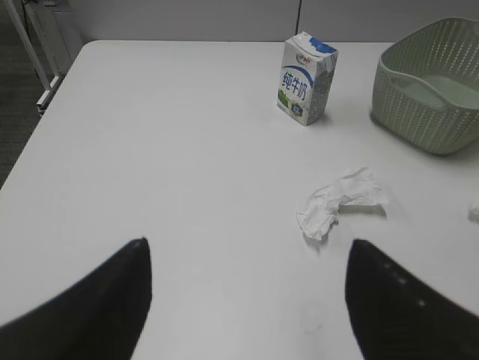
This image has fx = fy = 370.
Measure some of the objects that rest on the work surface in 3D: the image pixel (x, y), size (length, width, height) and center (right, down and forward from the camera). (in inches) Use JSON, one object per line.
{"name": "crumpled white tissue", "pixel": [359, 187], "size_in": [4.4, 2.1, 0.8], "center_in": [4.5, 1.1, 16.8]}

